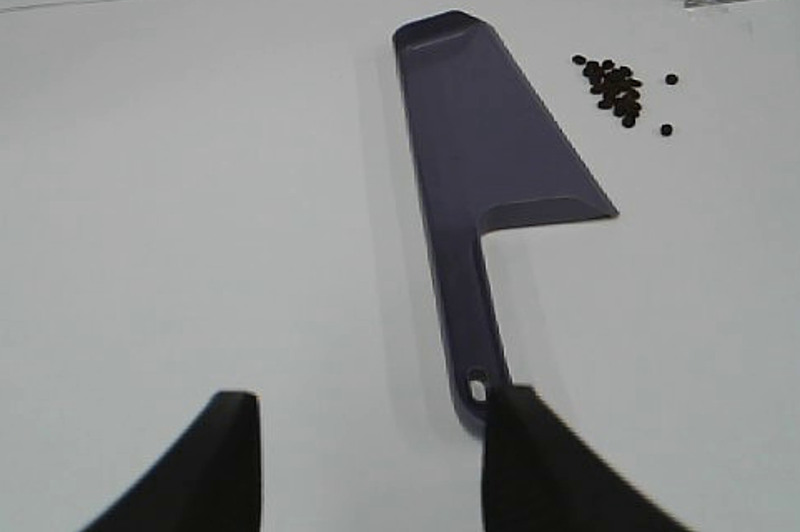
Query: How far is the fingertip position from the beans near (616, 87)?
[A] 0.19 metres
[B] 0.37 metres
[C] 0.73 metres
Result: B
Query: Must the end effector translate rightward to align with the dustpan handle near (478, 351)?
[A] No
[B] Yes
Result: B
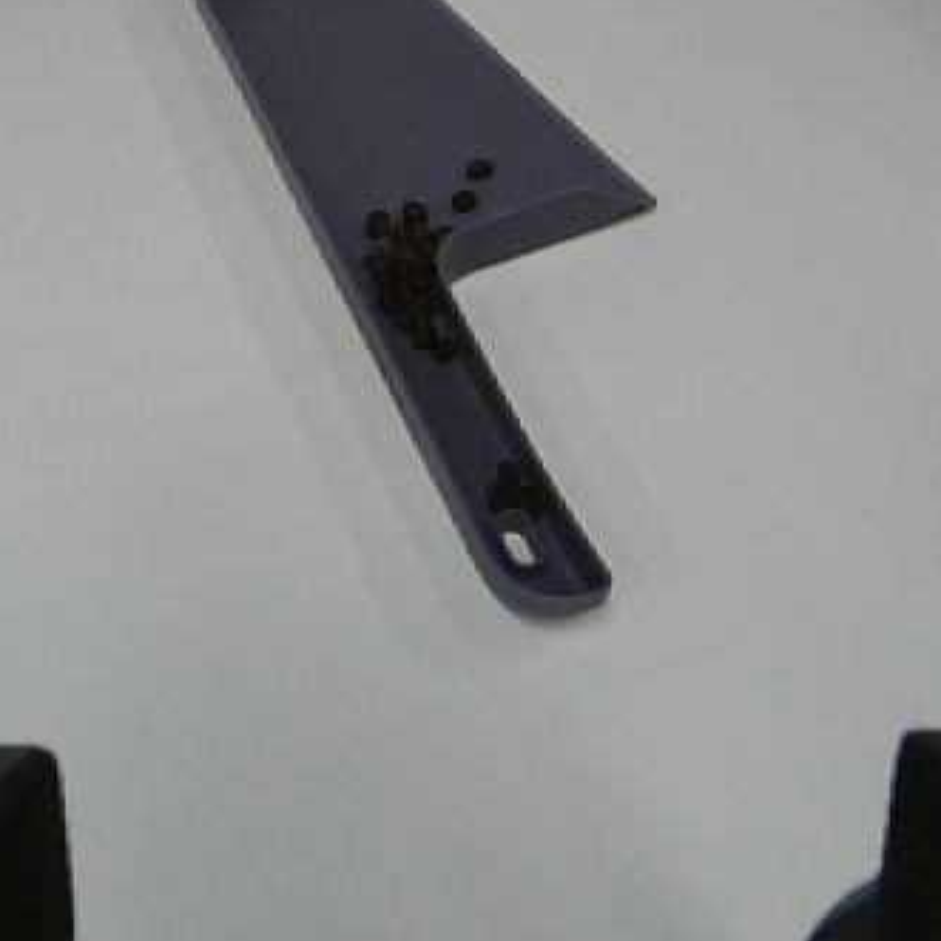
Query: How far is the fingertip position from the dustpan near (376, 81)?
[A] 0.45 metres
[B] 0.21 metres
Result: A
